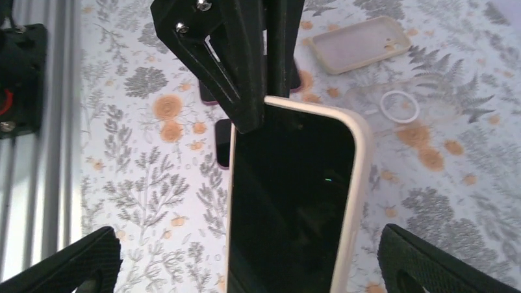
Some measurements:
Aligning the claw with the beige phone case at x=357, y=45 in the gripper frame takes 16.5 centimetres to the right and 2.5 centimetres up.
The gripper's remaining advance to be level with the cream phone case at x=347, y=116 is 3.0 centimetres.
Getting the TCP in line with the cream phone case at x=347, y=116 takes 3.6 centimetres to the right and 3.6 centimetres up.
The approach depth from the fingertips to the beige phone case at x=357, y=45 is about 40.4 centimetres.
